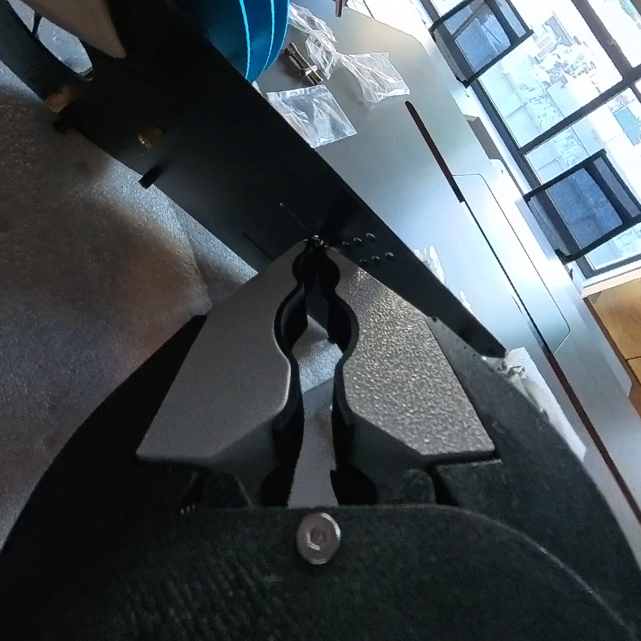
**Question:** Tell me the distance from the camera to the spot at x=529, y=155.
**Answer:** 2990 millimetres

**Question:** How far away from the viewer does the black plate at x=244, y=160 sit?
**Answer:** 128 millimetres

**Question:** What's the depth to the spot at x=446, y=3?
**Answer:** 3008 millimetres

